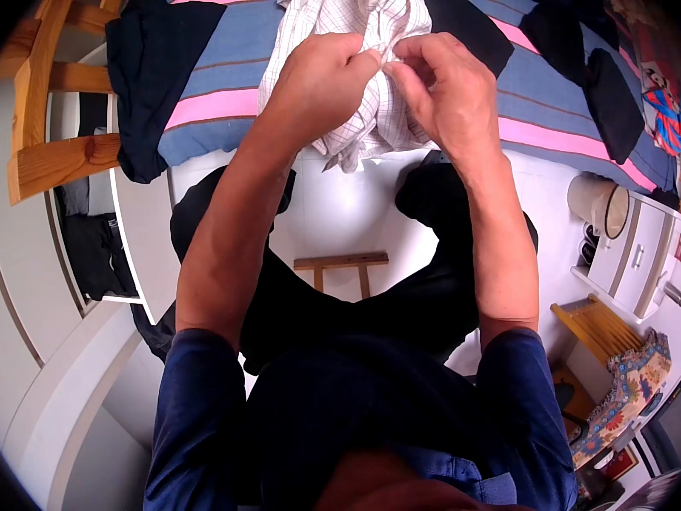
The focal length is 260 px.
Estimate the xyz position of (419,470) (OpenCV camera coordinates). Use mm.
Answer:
(57, 160, 138)

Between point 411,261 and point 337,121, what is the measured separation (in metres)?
0.705

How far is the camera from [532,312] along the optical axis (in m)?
0.259

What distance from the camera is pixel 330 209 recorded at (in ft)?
2.674

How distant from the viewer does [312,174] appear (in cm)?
76.0

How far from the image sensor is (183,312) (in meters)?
0.235

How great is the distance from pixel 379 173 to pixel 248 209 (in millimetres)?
637

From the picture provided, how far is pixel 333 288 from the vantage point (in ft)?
3.424

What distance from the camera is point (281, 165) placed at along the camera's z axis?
18.6 centimetres

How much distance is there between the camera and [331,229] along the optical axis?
2.771ft

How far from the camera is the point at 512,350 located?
0.237 metres

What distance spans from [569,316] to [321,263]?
4.078 feet

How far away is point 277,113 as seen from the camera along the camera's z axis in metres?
0.159

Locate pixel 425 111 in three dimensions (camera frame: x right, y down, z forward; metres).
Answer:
(0.071, -0.122, 0.189)

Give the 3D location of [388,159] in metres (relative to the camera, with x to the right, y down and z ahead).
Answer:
(0.148, -0.295, 0.757)

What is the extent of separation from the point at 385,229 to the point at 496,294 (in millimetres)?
586

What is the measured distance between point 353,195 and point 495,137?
62.8 centimetres
